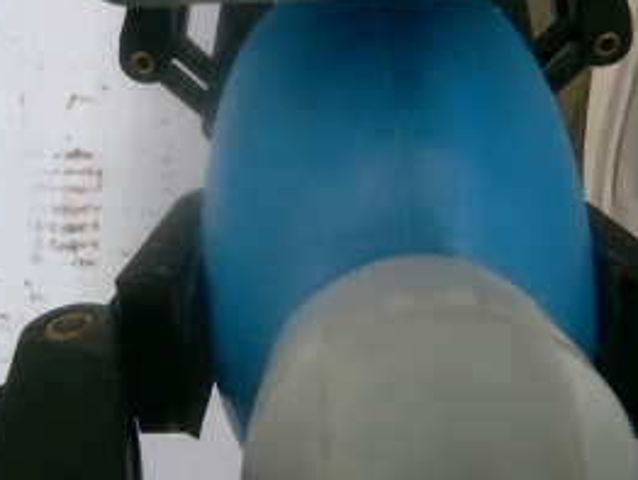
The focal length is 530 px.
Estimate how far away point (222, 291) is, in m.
0.076
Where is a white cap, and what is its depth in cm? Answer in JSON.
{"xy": [427, 383], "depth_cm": 5.0}
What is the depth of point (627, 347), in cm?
7.3
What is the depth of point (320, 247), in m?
0.068
